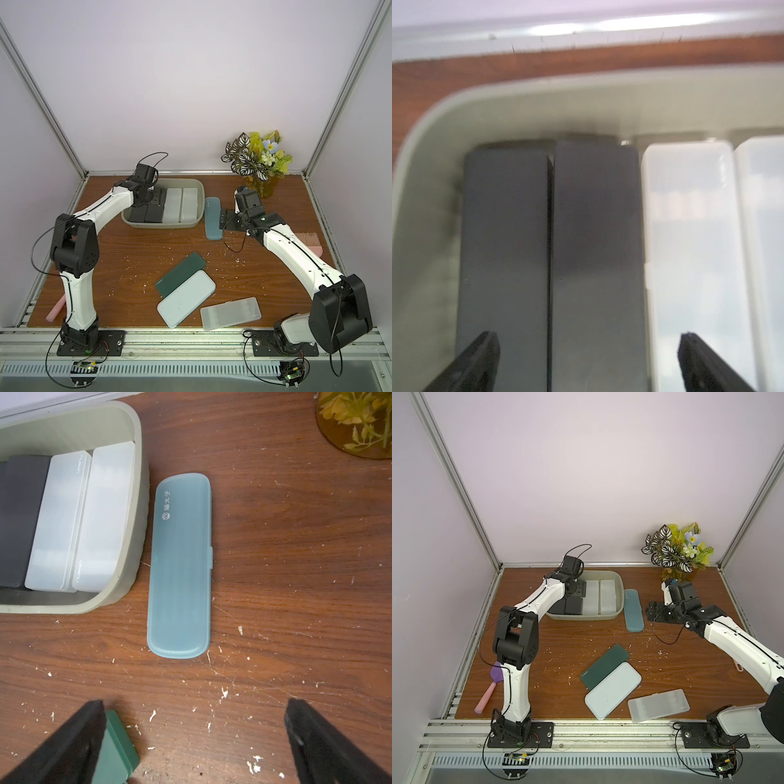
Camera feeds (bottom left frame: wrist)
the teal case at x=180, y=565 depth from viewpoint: 26.7 cm
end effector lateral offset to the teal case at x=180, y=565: left: 0.5 cm
